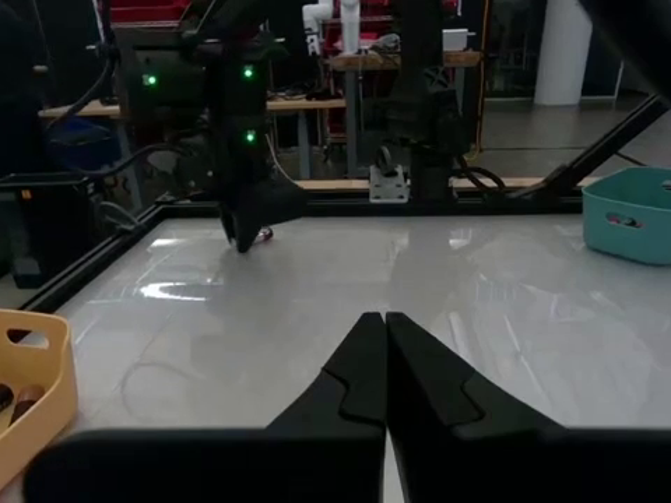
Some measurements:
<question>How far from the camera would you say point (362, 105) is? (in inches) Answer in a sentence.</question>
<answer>The estimated depth of point (362, 105) from the camera is 107.4 in.</answer>
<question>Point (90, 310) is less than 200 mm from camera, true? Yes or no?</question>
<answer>No</answer>
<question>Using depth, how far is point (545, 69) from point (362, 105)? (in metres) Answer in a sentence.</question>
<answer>Going straight from point (545, 69) to point (362, 105) covers 3.102 m.</answer>
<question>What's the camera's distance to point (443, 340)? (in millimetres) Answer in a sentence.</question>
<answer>The depth of point (443, 340) is 343 mm.</answer>
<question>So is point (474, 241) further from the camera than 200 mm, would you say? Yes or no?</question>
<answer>Yes</answer>
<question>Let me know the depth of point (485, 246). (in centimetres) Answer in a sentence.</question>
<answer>Point (485, 246) sits 49.2 cm from the camera.</answer>
